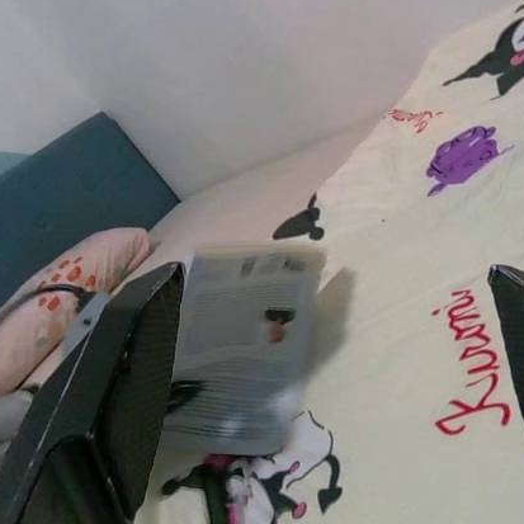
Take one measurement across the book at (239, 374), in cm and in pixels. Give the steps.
Physical size ≈ 18.1 cm
Opposite edges: (228, 453), (258, 243)
Size in the image = √((258 − 228)² + (453 − 243)²) = 212 px
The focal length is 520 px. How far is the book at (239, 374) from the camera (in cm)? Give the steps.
Distance from the camera = focal length × physical size / size in the image = 520 × 18.1 / 212 = 44.4 cm
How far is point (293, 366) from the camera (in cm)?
41.5
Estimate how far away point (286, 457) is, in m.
0.352
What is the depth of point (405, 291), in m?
0.443
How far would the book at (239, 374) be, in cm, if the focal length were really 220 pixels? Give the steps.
Distance from the camera = focal length × physical size / size in the image = 220 × 18.1 / 212 = 18.8 cm
